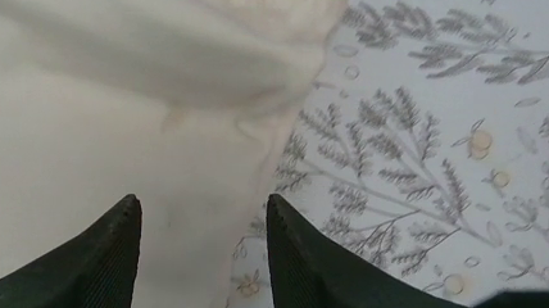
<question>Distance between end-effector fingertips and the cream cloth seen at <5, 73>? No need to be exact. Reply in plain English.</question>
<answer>About 13 centimeters straight-line.</answer>
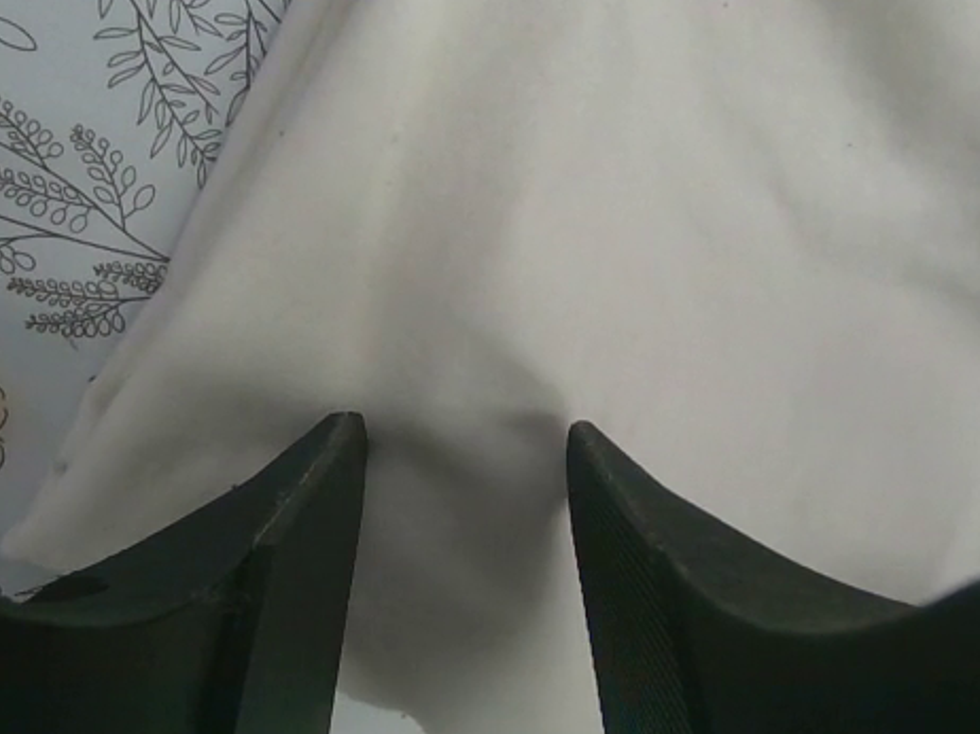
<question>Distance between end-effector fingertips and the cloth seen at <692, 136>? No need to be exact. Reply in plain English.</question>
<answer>About 9 centimeters straight-line.</answer>
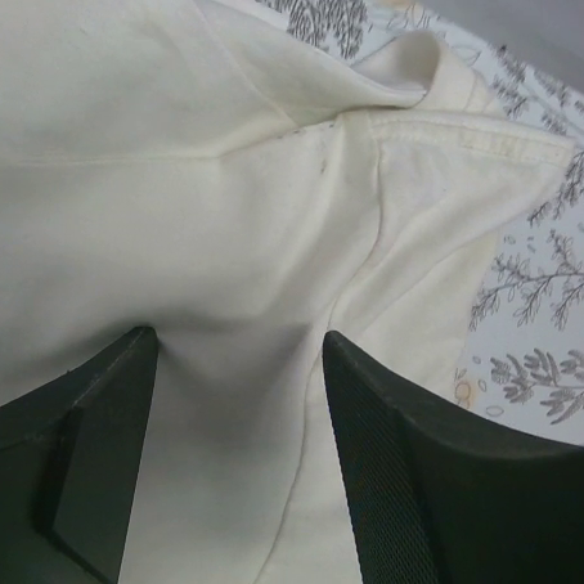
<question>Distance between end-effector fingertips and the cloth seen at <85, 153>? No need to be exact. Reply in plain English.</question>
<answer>About 7 centimeters straight-line.</answer>
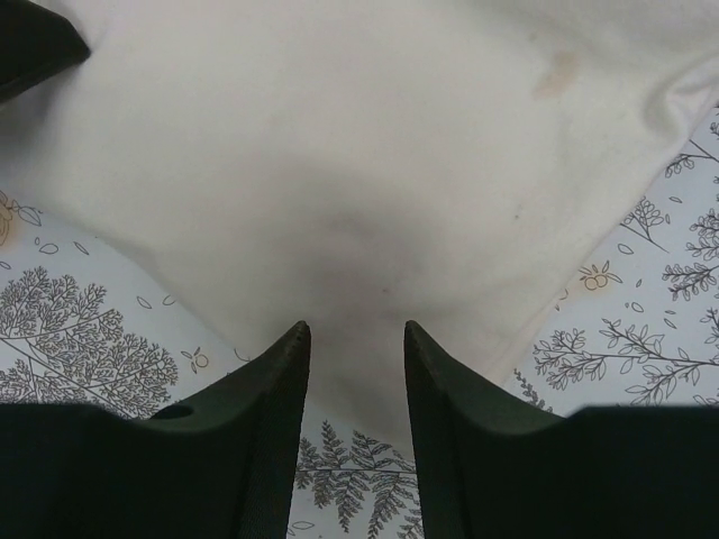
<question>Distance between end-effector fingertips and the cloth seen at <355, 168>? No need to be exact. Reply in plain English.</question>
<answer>About 6 centimeters straight-line.</answer>
